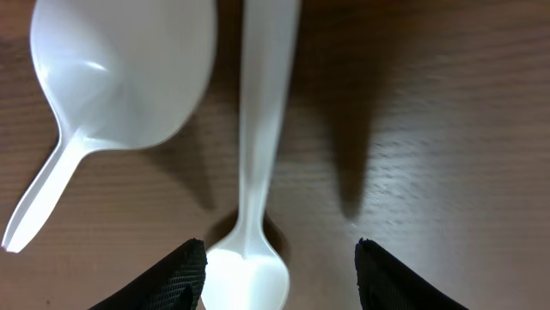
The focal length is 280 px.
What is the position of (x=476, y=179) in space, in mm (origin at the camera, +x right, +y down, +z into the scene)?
(63, 8, 87)

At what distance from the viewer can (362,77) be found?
71 millimetres

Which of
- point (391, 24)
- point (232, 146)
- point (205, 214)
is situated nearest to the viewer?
point (391, 24)

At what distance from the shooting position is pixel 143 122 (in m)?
0.085

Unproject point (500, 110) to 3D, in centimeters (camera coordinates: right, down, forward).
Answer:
(5.9, -1.2, 7.3)

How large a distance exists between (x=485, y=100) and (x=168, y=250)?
0.128 metres

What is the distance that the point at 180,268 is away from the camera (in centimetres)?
7.4

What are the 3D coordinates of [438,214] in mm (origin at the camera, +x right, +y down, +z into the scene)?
(57, 21, 97)

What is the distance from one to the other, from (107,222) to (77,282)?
0.214 feet

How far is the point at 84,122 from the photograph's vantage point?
0.081 metres

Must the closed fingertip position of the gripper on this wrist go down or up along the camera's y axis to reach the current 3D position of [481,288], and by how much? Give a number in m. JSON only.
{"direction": "down", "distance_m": 0.025}

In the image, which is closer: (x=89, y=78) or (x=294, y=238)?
(x=89, y=78)

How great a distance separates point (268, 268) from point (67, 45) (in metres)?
0.098

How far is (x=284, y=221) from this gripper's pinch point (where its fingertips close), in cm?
1.4

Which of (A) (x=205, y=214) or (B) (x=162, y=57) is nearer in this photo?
(B) (x=162, y=57)

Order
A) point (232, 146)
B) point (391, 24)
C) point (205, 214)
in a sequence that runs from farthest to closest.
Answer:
point (205, 214) > point (232, 146) > point (391, 24)

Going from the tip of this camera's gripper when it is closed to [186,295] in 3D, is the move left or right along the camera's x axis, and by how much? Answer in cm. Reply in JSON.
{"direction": "left", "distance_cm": 2.6}

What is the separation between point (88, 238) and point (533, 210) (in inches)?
6.88

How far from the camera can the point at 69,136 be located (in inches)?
3.35

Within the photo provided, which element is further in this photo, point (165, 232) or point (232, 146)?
point (165, 232)

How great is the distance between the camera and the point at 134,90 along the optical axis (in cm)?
7.9

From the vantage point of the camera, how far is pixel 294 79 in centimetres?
7.3

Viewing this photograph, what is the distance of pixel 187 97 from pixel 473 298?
14.9 cm

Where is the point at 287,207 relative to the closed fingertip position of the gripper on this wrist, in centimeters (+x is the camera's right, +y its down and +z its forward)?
(0.5, -1.5, 0.6)

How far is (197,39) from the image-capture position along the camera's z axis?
6.9 centimetres

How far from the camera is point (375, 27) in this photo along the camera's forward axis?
6.4 centimetres

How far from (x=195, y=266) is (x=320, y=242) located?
0.050 meters
